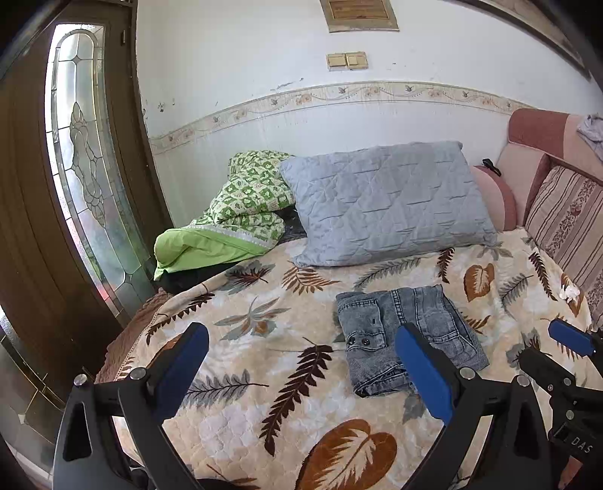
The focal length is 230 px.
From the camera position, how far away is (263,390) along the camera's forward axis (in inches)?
13.21

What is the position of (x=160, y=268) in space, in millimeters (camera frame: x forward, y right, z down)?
(671, -468, 32)

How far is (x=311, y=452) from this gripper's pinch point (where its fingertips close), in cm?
25.4

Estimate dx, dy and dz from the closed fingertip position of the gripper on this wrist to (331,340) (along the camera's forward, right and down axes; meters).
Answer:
(0.290, 0.059, 0.121)

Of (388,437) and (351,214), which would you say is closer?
(388,437)

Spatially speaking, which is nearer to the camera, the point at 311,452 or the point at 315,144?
the point at 311,452

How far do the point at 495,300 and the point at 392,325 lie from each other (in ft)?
0.921

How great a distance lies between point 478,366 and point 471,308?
18.8 cm

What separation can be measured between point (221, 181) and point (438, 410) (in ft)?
3.913

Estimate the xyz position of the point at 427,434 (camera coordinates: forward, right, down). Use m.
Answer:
(0.219, 0.179, 0.246)

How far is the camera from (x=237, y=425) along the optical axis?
0.279 metres

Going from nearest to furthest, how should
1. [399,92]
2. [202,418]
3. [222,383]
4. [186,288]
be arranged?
[202,418] < [222,383] < [186,288] < [399,92]

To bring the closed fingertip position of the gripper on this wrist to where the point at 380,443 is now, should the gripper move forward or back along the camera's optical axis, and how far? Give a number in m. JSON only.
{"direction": "forward", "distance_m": 0.098}

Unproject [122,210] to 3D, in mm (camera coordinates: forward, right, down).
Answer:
(807, -812, -221)

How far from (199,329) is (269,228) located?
25.53 inches

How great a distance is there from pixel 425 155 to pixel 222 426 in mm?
866

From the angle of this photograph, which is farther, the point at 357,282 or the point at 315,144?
the point at 315,144

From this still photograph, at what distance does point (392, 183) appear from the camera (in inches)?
24.60

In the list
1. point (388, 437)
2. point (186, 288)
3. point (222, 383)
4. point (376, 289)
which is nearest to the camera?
point (388, 437)

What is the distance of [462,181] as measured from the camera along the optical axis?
1.887 ft

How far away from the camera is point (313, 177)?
674 millimetres

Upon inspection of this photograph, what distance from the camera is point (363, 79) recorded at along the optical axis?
2.426 feet

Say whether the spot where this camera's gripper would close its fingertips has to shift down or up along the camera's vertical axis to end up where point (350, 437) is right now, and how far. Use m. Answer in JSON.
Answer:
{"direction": "down", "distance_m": 0.214}

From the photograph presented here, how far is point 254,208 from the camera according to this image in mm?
718

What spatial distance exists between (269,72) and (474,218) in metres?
1.000

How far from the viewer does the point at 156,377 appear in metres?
0.066

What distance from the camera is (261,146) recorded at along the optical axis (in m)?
0.961
